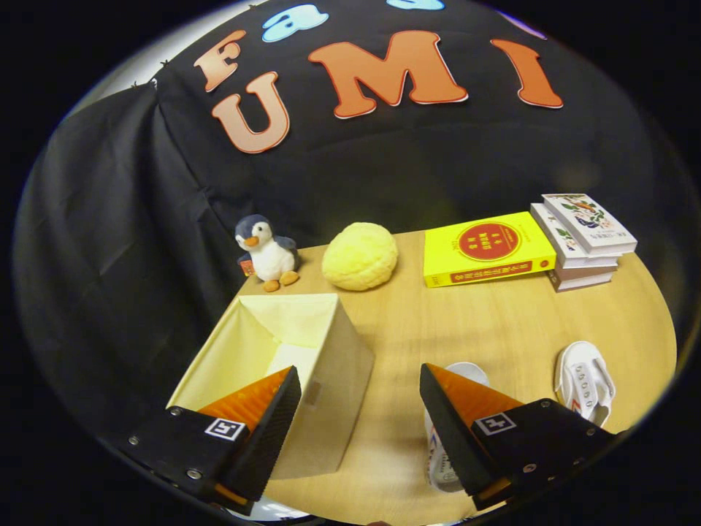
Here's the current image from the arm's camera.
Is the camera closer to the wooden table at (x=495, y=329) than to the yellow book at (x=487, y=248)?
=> yes
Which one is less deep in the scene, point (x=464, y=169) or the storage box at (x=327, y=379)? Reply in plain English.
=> The storage box at (x=327, y=379), by the look of it.
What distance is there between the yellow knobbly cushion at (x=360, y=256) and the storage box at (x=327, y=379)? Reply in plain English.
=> Close to 288 millimeters.
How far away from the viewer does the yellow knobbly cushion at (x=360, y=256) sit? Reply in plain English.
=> The camera is 461 millimeters from the yellow knobbly cushion at (x=360, y=256).
